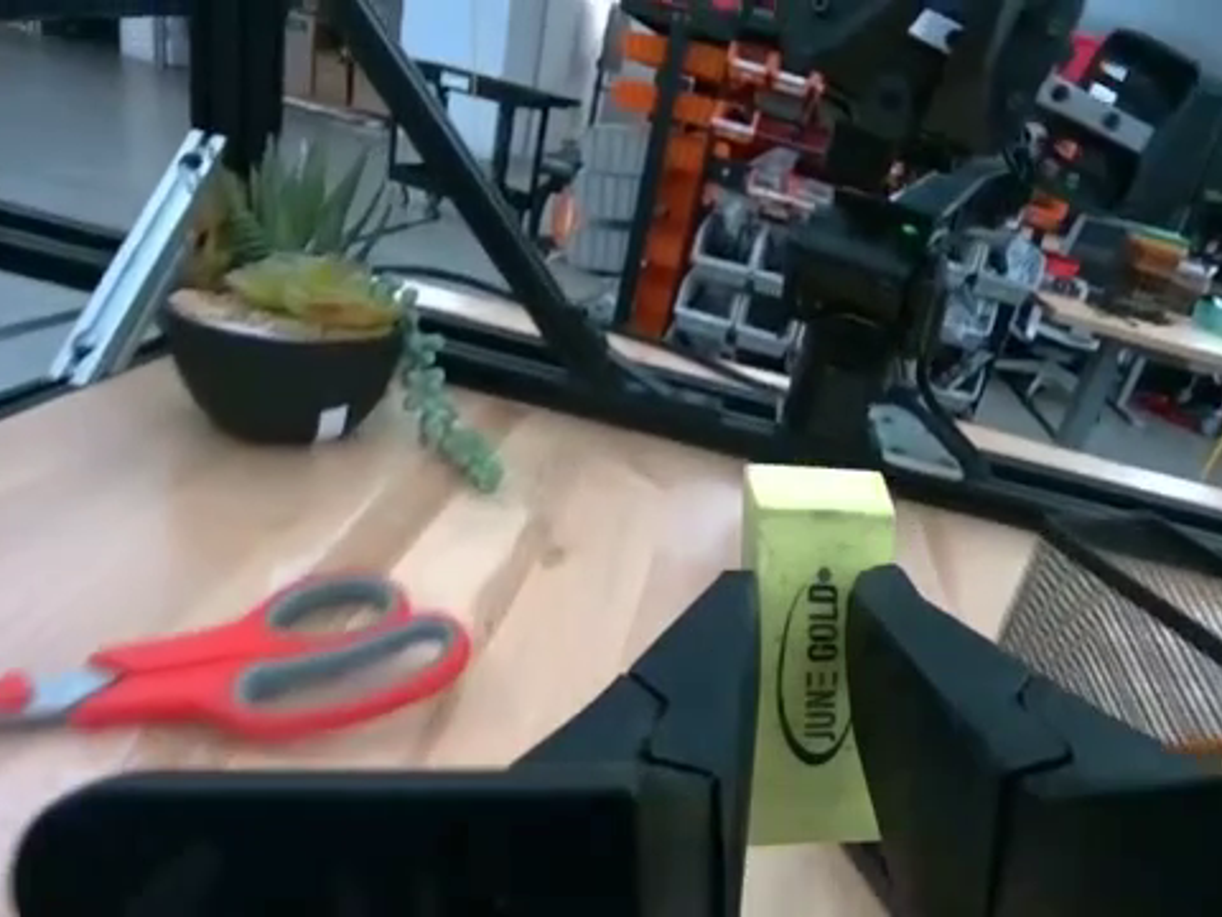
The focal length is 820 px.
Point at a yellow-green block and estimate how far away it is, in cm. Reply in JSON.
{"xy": [818, 635], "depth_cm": 10.3}
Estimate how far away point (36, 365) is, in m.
0.379
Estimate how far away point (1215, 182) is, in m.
4.219
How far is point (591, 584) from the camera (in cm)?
33.3
